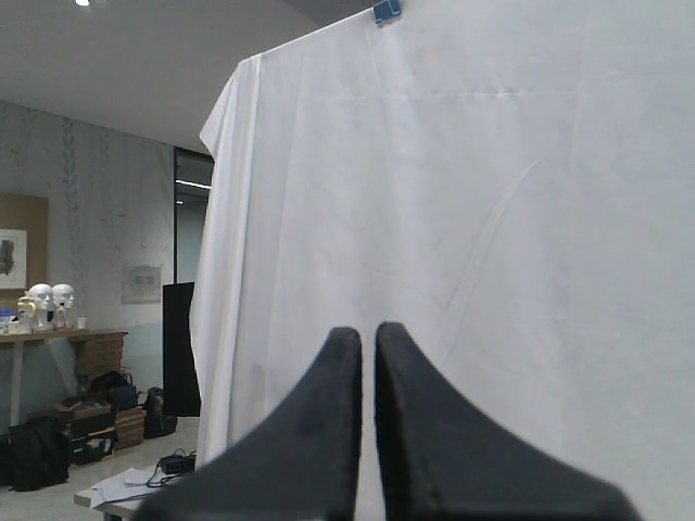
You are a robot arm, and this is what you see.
the spot at column 289, row 309 depth: 1048 mm
the spot at column 81, row 313/the white curtain at pixel column 489, row 217 farther from lens: The spot at column 81, row 313
the spot at column 25, row 384 range from camera: 4574 mm
the spot at column 517, row 258 camera depth: 802 mm
distance camera to the spot at column 510, row 232: 811 mm
